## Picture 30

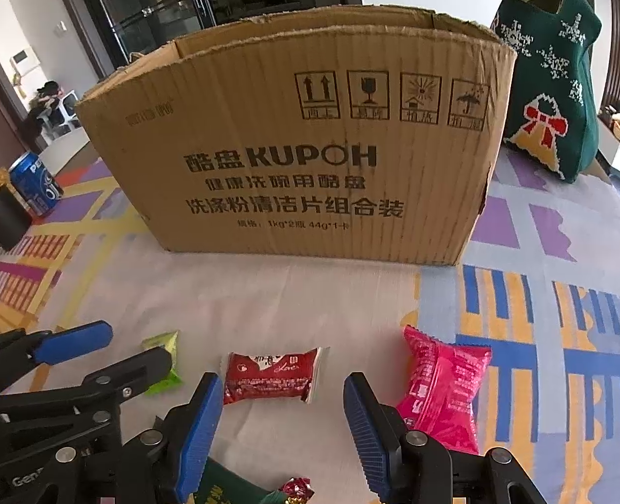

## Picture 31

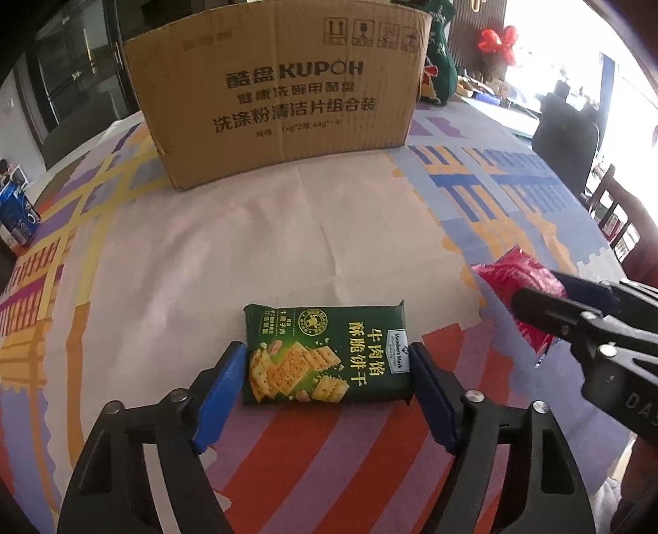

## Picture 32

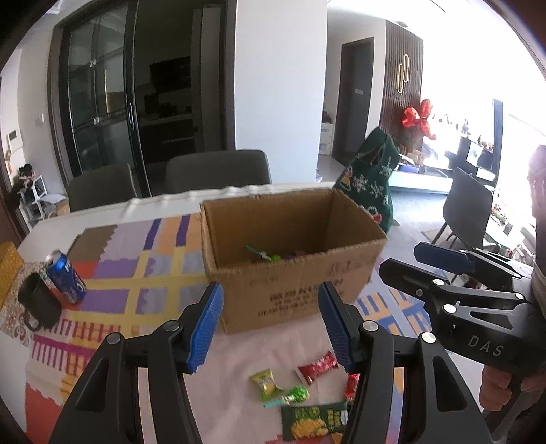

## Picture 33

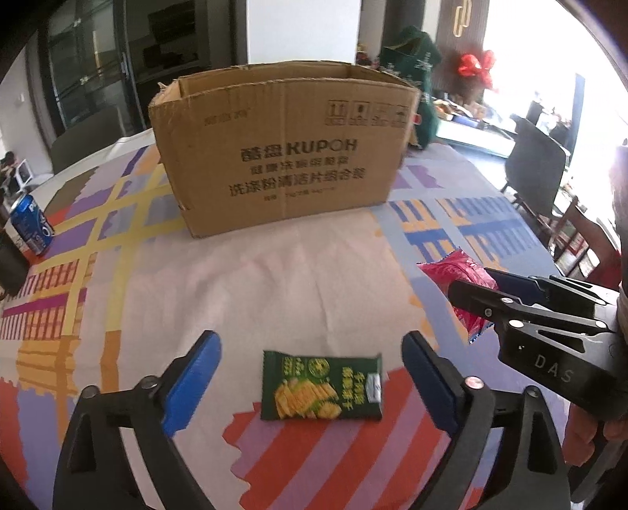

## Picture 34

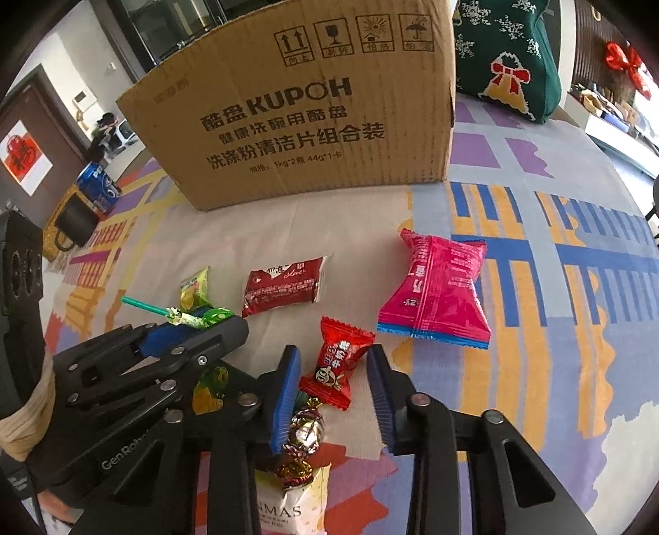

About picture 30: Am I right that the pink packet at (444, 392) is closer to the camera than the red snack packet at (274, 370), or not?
yep
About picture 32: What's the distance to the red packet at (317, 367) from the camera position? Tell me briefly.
235 millimeters.
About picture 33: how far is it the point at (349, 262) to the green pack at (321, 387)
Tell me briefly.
Around 120 millimeters, point to point.
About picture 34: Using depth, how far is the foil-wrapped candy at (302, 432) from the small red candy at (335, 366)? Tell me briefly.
That's roughly 36 millimeters.
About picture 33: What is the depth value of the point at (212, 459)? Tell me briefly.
It's roughly 120 millimeters from the lens.
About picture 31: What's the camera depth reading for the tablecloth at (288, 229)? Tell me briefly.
About 167 millimeters from the camera.
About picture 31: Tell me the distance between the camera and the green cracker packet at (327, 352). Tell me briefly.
That's 110 millimeters.
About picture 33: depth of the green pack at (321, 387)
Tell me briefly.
151 millimeters.
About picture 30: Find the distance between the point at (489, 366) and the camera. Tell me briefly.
Roughly 149 millimeters from the viewpoint.
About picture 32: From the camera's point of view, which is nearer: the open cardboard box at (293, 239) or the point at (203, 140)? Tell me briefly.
The closer one is the open cardboard box at (293, 239).
